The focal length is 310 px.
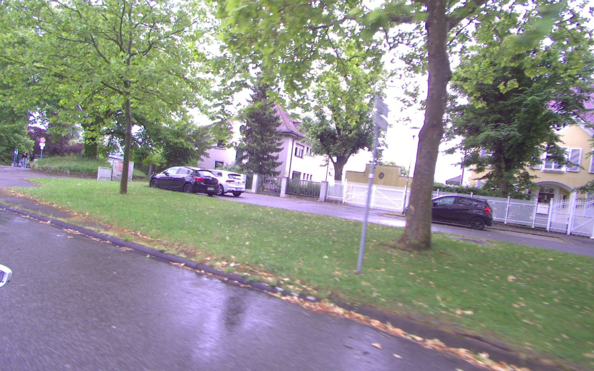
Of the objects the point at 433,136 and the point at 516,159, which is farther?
the point at 516,159

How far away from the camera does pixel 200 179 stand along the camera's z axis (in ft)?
51.1

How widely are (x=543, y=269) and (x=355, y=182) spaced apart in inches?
842

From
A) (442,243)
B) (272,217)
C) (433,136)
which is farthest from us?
(272,217)

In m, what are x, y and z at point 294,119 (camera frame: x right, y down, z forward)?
(-0.08, -1.40, 5.97)

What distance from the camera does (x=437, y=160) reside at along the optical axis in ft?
22.7

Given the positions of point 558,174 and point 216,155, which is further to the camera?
point 216,155

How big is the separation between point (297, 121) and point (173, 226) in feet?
13.3

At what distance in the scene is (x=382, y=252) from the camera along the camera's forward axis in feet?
21.9

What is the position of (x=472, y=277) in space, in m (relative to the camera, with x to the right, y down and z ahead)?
(3.22, 1.48, 5.62)

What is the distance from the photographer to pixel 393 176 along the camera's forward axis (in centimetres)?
2603

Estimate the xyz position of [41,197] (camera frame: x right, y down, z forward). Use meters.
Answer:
(-8.71, 0.12, 10.37)

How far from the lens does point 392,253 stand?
660cm

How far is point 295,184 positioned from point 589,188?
774 inches

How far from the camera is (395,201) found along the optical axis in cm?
2601

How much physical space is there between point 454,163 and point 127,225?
2210 centimetres

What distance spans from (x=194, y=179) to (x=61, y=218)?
793 centimetres

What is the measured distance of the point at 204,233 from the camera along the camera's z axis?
717 centimetres

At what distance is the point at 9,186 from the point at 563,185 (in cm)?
3614

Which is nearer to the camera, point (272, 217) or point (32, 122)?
point (272, 217)

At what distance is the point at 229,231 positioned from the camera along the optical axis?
7.69m

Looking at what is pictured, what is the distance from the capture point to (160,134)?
2852 centimetres

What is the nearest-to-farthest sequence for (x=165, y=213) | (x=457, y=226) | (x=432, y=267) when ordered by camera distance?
1. (x=432, y=267)
2. (x=165, y=213)
3. (x=457, y=226)
